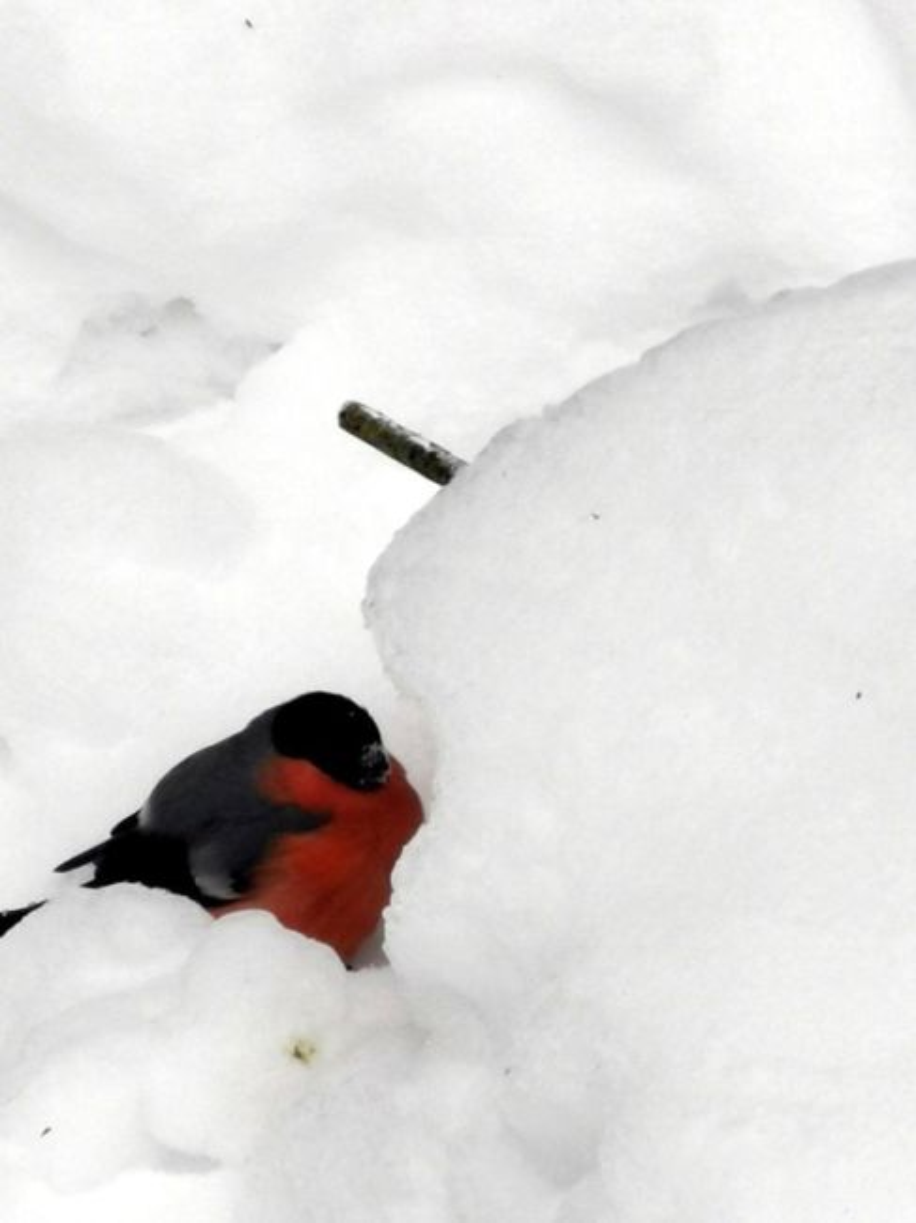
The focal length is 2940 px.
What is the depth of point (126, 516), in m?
0.813
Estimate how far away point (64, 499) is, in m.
0.819
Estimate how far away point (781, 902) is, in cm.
58.9
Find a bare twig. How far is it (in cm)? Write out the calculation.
Position in the image: (399, 443)
Opposite edges: (341, 411), (454, 473)
Span in pixels = √((454 - 341)² + (473 - 411)²) = 129 px
Physical span ≈ 3.4 cm
Depth = focal length × physical span / span in pixels = 2940 × 3.4 / 129 = 77.5 cm
